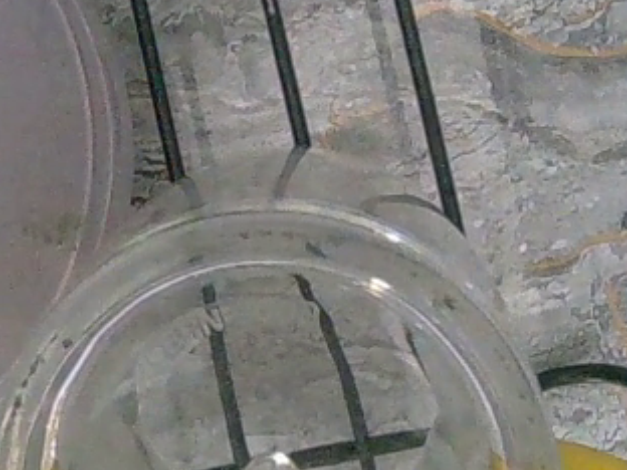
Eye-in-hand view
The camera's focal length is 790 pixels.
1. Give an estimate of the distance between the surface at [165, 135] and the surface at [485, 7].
7.6 cm
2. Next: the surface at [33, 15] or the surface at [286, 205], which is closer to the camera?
The surface at [286, 205]
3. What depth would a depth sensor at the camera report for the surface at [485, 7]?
17.3 cm
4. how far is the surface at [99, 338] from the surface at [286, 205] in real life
2.3 cm
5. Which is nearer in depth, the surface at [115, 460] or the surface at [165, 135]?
The surface at [115, 460]
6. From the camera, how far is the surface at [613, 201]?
17.7 cm
